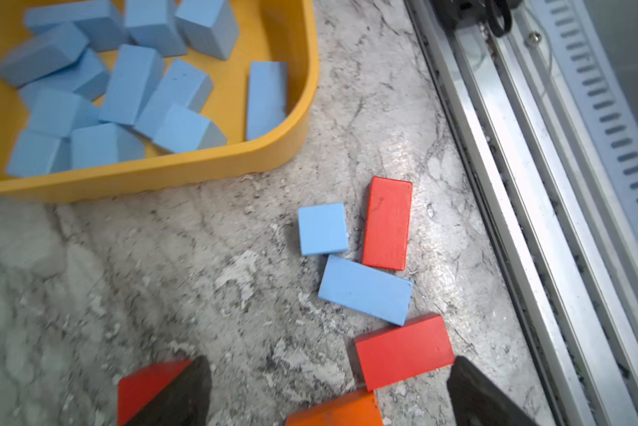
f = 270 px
my fingertips and the blue cube at x=208, y=25: how far apart? Spell it out. Answer: Twenty-one centimetres.
